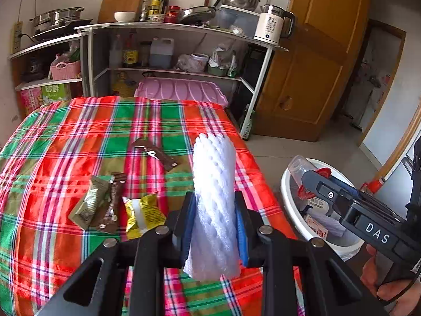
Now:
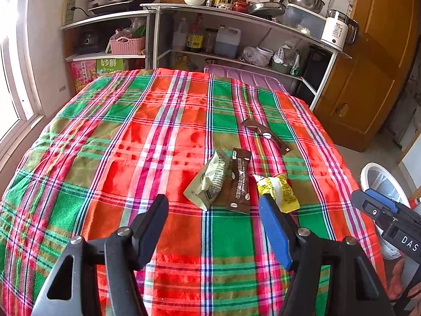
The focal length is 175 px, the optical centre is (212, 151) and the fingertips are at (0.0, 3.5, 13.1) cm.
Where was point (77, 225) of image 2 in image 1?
[12, 244]
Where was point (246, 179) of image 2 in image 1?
[116, 202]
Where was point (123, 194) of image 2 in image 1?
[35, 219]
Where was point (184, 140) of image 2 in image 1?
[78, 169]
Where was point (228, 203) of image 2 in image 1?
[97, 225]
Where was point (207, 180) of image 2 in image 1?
[84, 204]
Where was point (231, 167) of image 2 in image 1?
[109, 191]
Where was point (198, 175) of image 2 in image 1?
[80, 201]
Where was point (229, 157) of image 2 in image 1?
[107, 182]
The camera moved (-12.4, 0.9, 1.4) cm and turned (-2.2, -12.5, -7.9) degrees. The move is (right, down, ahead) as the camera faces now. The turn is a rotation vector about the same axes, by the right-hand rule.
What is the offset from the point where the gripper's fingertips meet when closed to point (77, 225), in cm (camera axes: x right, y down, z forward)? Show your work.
In image 1: (12, 244)
Lens distortion: too large to triangulate
Estimated depth ≈ 12.9 cm
Right of the camera ≈ -14.1 cm
Down from the camera ≈ 7.7 cm
Offset = (right, down, depth) - fingertips = (-14.1, 7.7, 12.9) - (0.0, 3.5, 13.1) = (-14.1, 4.2, -0.2) cm
Would the fingertips close on that exact spot? no
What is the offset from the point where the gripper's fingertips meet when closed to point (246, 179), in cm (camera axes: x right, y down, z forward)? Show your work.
In image 1: (116, 202)
Lens distortion: too large to triangulate
Estimated depth ≈ 20.0 cm
Right of the camera ≈ 4.0 cm
Down from the camera ≈ 3.3 cm
Offset = (right, down, depth) - fingertips = (4.0, 3.3, 20.0) - (0.0, 3.5, 13.1) = (4.0, -0.2, 6.9) cm
Would the fingertips close on that exact spot? no
